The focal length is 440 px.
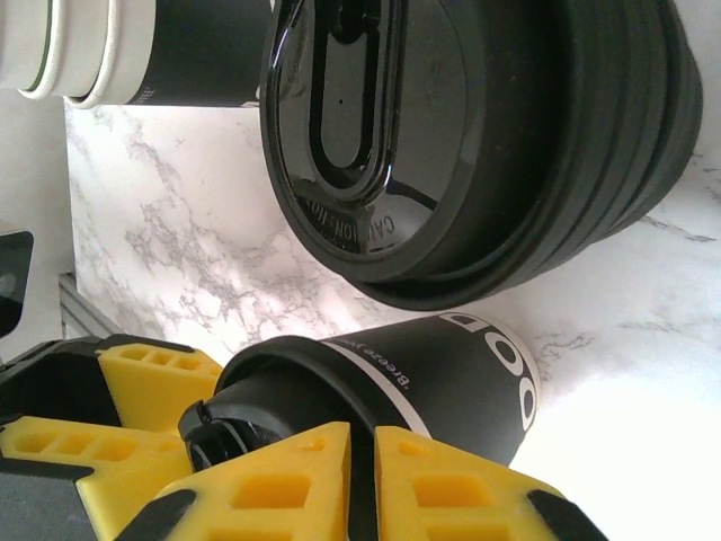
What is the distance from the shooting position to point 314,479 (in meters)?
0.068

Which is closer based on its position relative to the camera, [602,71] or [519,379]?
[602,71]

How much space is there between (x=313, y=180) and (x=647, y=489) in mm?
168

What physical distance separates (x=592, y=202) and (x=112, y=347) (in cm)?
19.5

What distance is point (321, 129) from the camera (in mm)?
96

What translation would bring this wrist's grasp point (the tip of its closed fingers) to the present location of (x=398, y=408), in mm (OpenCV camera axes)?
(9, -2, 18)

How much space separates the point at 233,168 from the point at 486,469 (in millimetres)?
282

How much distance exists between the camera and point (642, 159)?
0.087 metres

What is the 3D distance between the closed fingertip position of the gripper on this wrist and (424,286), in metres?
0.037

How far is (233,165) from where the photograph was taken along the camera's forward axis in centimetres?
30.8

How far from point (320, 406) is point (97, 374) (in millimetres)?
126

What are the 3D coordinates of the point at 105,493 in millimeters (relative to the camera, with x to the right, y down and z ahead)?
(-71, 61, 122)

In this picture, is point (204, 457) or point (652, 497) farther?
point (652, 497)

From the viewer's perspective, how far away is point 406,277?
90mm

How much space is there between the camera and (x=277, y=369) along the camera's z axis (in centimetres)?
12.6

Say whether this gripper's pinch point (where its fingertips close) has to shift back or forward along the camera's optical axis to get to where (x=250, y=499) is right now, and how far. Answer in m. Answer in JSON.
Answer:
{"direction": "back", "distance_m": 0.023}

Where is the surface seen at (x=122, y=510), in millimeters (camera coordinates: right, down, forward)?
(-68, 67, 125)

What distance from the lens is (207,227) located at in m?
0.342

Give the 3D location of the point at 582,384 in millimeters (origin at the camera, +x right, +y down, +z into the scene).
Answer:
(89, 44, 175)

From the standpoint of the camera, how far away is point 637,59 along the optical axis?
0.075m

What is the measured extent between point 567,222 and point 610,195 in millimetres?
13

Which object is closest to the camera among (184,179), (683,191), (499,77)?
(499,77)

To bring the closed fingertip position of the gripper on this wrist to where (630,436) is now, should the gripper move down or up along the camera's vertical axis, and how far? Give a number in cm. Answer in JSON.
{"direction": "down", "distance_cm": 2.6}

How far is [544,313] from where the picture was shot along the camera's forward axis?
0.594 ft

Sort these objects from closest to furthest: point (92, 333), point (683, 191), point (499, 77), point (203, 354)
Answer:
point (499, 77) → point (683, 191) → point (203, 354) → point (92, 333)
